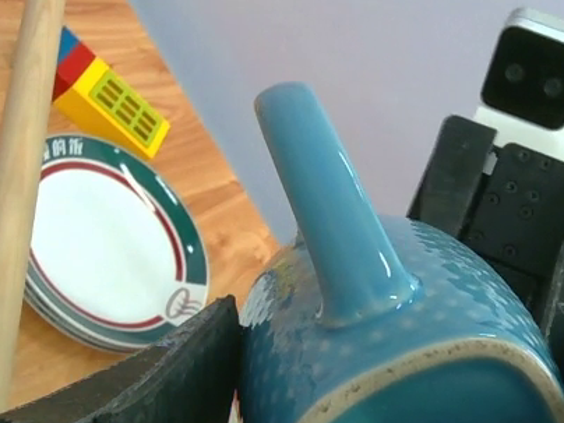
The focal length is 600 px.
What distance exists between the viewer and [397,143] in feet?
2.593

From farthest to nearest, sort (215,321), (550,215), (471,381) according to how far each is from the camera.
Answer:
(550,215), (215,321), (471,381)

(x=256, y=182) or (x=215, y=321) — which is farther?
(x=256, y=182)

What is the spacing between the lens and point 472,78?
728 millimetres

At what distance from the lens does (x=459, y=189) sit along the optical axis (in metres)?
0.231

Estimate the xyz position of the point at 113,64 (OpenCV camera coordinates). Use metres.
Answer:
(-0.181, -0.162, 0.728)

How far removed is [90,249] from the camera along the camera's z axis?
0.553 m

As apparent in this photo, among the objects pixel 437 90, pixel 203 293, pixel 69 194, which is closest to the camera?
pixel 69 194

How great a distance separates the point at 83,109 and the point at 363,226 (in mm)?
559

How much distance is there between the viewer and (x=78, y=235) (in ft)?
1.809

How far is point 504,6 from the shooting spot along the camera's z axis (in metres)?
0.691

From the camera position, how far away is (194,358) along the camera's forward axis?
0.113 metres

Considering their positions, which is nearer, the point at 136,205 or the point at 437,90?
the point at 136,205

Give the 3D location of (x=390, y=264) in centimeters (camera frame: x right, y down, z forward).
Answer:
(1.9, 0.9, 10.6)

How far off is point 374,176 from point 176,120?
25.9 centimetres

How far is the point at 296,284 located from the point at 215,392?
27 mm

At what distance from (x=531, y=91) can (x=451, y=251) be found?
6.37 inches

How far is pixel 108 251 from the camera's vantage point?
56.6cm

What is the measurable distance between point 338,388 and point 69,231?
19.22 inches

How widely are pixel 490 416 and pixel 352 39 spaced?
73.7cm

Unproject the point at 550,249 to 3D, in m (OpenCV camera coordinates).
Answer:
(0.110, 0.015, 0.233)

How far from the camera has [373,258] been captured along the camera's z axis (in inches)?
4.16

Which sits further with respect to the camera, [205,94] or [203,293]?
[205,94]
